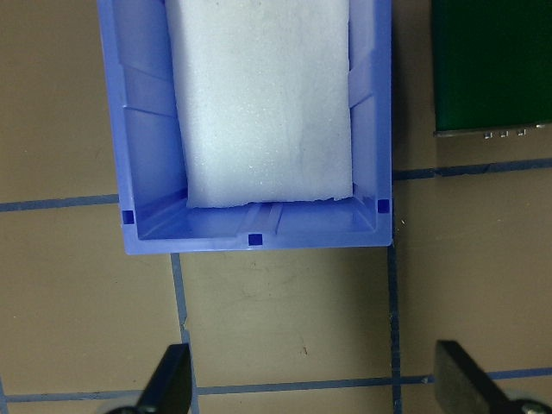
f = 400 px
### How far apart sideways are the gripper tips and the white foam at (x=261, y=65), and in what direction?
Left: 30 millimetres

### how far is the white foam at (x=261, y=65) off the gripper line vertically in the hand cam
Up: 167 millimetres

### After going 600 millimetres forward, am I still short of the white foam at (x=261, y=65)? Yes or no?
No

